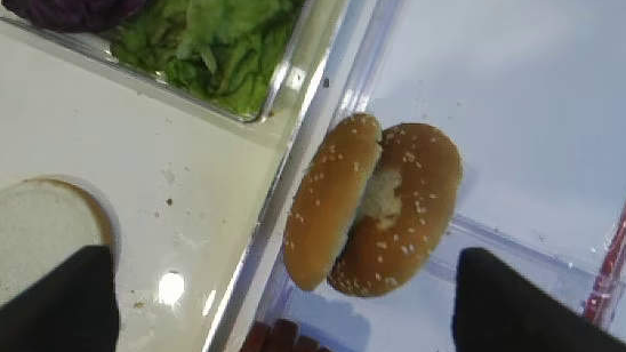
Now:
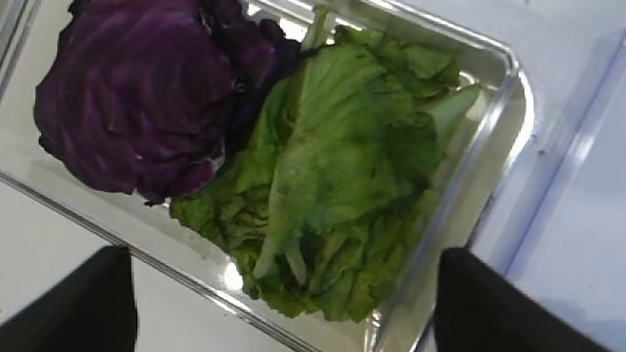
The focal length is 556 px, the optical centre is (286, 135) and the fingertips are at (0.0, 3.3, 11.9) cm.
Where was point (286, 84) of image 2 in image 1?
out of view
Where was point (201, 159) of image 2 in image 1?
out of view
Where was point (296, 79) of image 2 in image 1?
out of view
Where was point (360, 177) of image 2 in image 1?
[253, 0]
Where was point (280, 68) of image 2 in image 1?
out of view
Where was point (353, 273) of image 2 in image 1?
[253, 76]
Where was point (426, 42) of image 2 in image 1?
out of view
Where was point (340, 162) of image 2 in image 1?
out of view
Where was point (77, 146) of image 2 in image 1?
out of view
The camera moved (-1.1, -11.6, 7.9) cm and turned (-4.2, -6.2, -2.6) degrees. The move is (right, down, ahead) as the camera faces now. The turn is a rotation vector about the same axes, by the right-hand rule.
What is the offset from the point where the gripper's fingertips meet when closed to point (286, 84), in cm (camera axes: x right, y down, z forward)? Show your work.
In image 1: out of view, so can't triangulate
Depth: about 23.9 cm
Right of the camera = (x - centre x) * depth / focal length = (286 - 286) * 23.9 / 556 = 0.0 cm
Down from the camera = (y - centre y) * depth / focal length = (84 - 135) * 23.9 / 556 = -2.2 cm
From the fingertips = (right, down, depth) - fingertips = (0.0, -2.2, 23.9) - (0.0, 3.3, 11.9) = (0.0, -5.5, 12.0) cm
Between the fingers? no
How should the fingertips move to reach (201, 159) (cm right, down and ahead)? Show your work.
In image 1: out of view, so can't triangulate
Depth: about 22.6 cm
Right of the camera = (x - centre x) * depth / focal length = (201 - 286) * 22.6 / 556 = -3.5 cm
Down from the camera = (y - centre y) * depth / focal length = (159 - 135) * 22.6 / 556 = 1.0 cm
From the fingertips = (right, down, depth) - fingertips = (-3.5, 1.0, 22.6) - (0.0, 3.3, 11.9) = (-3.5, -2.3, 10.7) cm
Between the fingers? no
